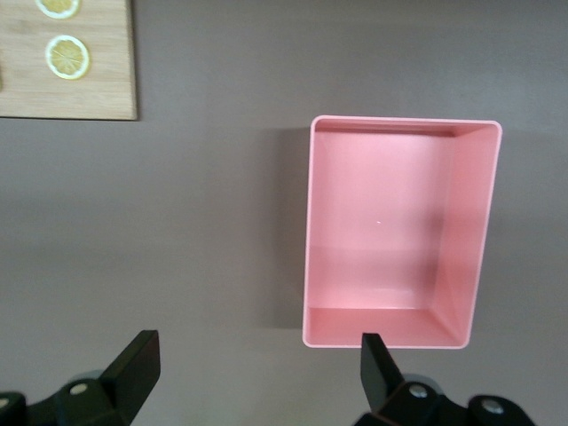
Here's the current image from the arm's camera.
(1) If you stretched a string from the bin located at (399,235) straight to the spot at pixel (211,51), how long would it be? I need it in centimeters. Write numbers in words.
Solution: forty-one centimetres
(2) distance from camera to the bin located at (399,235)? I need it in centimeters. Write numbers in words.
Solution: fifty-six centimetres
(3) Estimate depth: the spot at pixel (177,201). I need it in centimeters. Write numbers in words.
Solution: fifty-four centimetres
(4) How much distance separates the camera from the spot at pixel (422,310)? I need it in centimeters. Write numbers in words.
Solution: fifty-nine centimetres
(5) Please give distance of the spot at pixel (177,201) from the spot at pixel (422,310). I need it in centimeters. Write numbers in words.
Solution: forty-five centimetres
(6) Of the spot at pixel (211,51) and the spot at pixel (401,370), which one is farther from the camera?
Solution: the spot at pixel (401,370)
